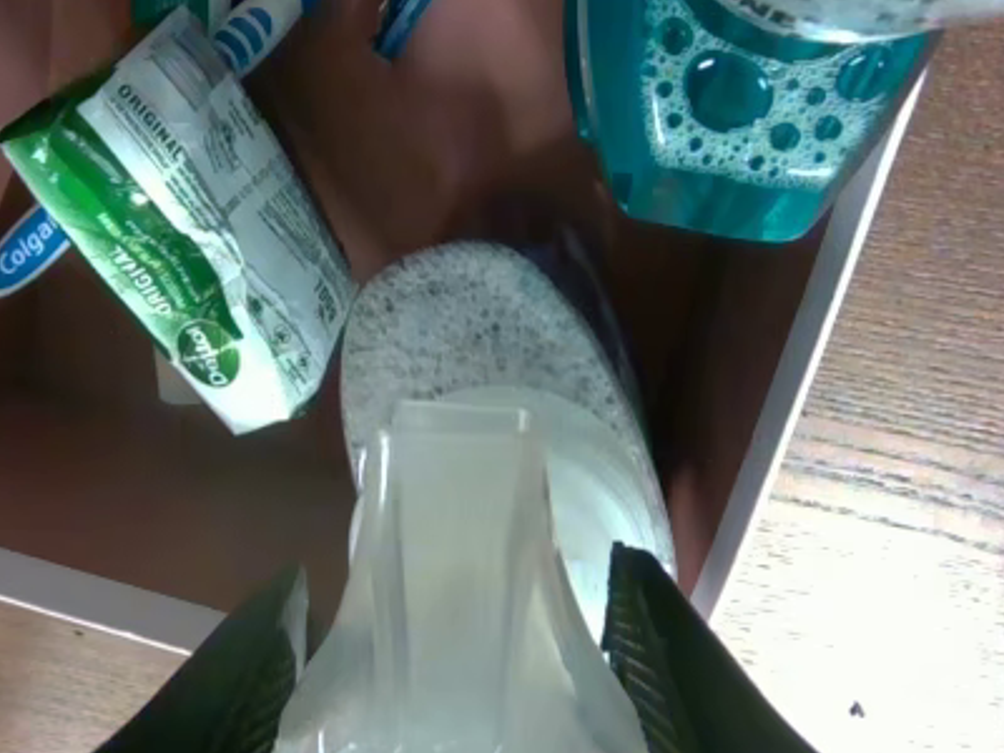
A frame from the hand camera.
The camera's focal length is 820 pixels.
Query: If pixel size alone were used to judge real size, would that method overestimate or underestimate the green soap pack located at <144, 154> relative to the bottle located at <741, 71>?
[A] overestimate
[B] underestimate
Result: [B] underestimate
Query: A tight bounding box around the green soap pack must grow to also include the bottle located at <741, 71>. Which side edge has to be pushed outward, the right or left one?
[A] right
[B] left
Result: [A] right
Query: If you stood in front of the camera facing into its lens, which hand would be on the side of the green soap pack: right or left?
[A] right
[B] left
Result: [A] right
Query: Suppose a depth sensor's output is colored so far things are bright and near things are dark. Which of the green soap pack or the bottle located at <741, 71> shows up brighter?
[A] the green soap pack
[B] the bottle
Result: [A] the green soap pack
Query: Suppose the lens faces north horizontally: is the bottle located at <741, 71> more to the west or east of the image centre?
[A] west
[B] east
Result: [B] east
